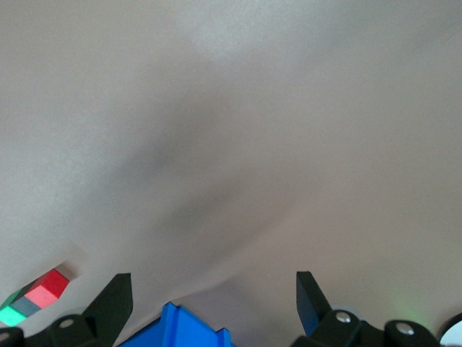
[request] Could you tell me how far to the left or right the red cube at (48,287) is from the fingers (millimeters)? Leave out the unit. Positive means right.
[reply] -267
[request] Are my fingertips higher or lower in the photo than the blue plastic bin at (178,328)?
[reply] higher
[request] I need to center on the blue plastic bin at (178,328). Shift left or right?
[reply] left
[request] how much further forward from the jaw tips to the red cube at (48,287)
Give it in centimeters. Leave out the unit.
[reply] 24.6
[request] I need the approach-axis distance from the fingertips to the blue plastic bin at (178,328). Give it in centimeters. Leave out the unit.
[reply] 25.8
